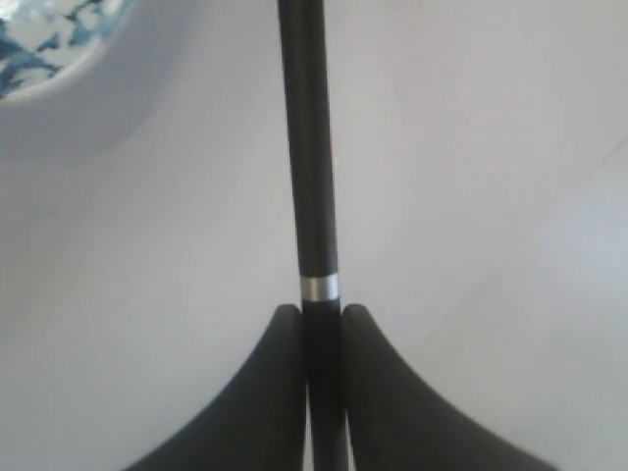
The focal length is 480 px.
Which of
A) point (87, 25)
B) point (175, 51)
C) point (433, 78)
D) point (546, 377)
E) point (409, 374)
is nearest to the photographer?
point (409, 374)

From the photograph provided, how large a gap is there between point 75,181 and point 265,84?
0.07 m

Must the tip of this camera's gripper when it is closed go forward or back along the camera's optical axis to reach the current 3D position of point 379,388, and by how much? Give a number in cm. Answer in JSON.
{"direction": "back", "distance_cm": 4.0}

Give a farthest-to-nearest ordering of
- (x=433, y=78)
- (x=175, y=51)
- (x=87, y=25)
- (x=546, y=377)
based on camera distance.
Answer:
(x=546, y=377) > (x=433, y=78) > (x=175, y=51) > (x=87, y=25)

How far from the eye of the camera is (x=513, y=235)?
0.20m

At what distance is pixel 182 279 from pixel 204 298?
0.01 meters

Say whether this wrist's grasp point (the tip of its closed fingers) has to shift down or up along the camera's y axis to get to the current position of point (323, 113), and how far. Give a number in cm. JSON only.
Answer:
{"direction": "up", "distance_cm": 5.5}

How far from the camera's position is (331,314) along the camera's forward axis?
4.23 inches

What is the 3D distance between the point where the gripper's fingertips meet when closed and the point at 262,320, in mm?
58

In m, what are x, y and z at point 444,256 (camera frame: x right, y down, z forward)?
(0.052, 0.017, 0.193)

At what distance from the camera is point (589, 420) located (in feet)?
0.76

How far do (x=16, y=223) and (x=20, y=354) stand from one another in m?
0.04

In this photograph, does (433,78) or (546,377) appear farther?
(546,377)

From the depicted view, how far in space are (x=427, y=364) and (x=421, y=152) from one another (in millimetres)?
86

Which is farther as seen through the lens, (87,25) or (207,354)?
(207,354)

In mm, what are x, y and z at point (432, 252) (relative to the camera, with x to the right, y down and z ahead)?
(47, 15, 191)

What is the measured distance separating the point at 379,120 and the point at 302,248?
8.5 centimetres

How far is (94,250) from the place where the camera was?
0.15 metres

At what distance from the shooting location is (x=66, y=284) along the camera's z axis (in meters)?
0.15

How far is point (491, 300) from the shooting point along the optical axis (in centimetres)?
20.3

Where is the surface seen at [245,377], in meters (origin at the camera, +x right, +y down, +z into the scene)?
(-0.012, 0.029, 0.086)

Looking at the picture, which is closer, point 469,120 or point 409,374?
point 409,374

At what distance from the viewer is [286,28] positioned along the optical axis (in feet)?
0.33

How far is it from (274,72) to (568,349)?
0.581 ft

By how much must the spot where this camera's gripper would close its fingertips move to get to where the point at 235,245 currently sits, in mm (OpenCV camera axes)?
(-28, -23, 47)

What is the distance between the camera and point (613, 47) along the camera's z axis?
202 mm

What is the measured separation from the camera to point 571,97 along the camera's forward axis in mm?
199
